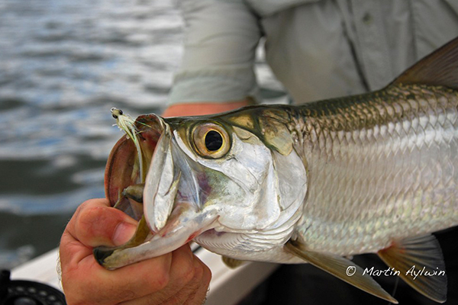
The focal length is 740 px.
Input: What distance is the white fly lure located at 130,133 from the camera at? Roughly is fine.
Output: 0.46 m.
